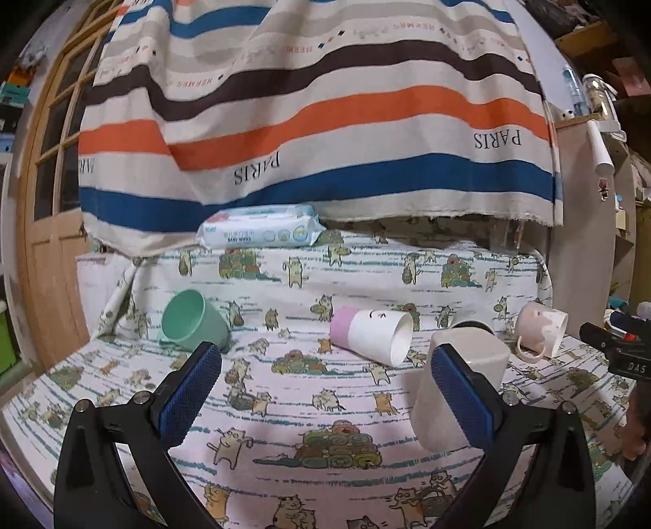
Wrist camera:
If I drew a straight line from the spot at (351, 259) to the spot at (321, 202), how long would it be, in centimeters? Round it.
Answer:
14
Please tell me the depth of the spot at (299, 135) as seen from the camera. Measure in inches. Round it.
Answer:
17
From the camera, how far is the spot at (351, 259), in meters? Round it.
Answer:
0.41
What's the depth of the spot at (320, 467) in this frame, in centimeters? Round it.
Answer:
16
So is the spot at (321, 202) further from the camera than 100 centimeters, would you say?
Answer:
Nope.
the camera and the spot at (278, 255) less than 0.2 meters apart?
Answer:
Nope.
